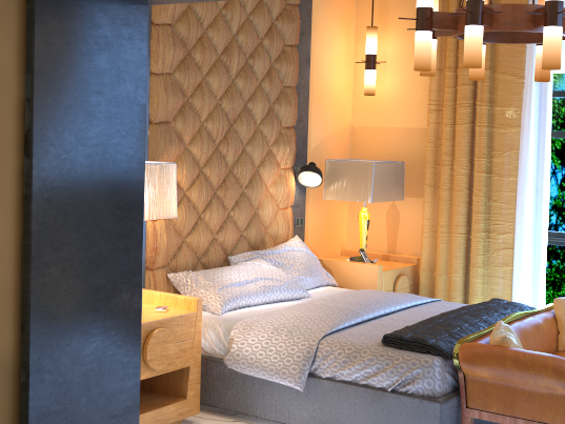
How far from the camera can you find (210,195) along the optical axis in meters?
6.05

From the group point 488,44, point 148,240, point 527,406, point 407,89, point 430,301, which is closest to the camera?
point 527,406

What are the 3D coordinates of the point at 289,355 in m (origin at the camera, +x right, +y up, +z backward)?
(0.04, -0.76, -4.95)

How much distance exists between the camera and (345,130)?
7505 mm

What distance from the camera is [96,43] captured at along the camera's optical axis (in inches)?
143

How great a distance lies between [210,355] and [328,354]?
81cm

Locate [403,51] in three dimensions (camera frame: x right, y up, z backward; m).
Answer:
(0.95, 1.26, -7.26)

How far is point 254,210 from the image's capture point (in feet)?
21.2

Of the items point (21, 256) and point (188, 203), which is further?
point (188, 203)

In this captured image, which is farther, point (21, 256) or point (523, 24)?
point (523, 24)

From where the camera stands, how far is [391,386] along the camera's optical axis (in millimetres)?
4634

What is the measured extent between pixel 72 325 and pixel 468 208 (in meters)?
3.90

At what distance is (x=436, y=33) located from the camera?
16.4 ft

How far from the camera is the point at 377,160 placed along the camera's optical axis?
7.19 meters

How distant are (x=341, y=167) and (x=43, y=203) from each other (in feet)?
11.9

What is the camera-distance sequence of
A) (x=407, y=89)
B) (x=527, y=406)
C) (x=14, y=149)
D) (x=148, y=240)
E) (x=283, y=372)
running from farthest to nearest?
1. (x=407, y=89)
2. (x=148, y=240)
3. (x=283, y=372)
4. (x=527, y=406)
5. (x=14, y=149)

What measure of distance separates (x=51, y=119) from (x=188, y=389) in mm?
2094

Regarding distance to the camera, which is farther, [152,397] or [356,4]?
[356,4]

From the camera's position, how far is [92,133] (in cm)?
364

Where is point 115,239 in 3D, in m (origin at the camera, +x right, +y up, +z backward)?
(-0.67, -0.11, -3.78)

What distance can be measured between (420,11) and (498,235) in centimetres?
253

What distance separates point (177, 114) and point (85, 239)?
2237mm

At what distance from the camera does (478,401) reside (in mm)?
4546
